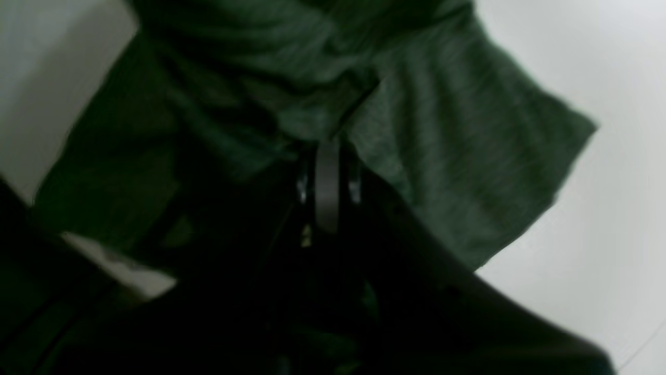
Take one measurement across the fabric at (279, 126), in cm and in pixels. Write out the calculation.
True span ≈ 25.6 cm
Opposite edges: (80, 119), (588, 139)
Span in the image = sqrt((588 - 80)^2 + (139 - 119)^2) = 508 px
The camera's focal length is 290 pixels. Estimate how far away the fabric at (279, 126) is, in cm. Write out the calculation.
Depth = focal length * true span / span in the image = 290 * 25.6 / 508 = 14.6 cm
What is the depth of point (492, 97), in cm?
13.8
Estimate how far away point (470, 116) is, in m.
0.138
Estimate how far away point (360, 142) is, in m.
0.134
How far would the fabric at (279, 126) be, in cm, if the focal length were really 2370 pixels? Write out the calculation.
Depth = focal length * true span / span in the image = 2370 * 25.6 / 508 = 119.4 cm
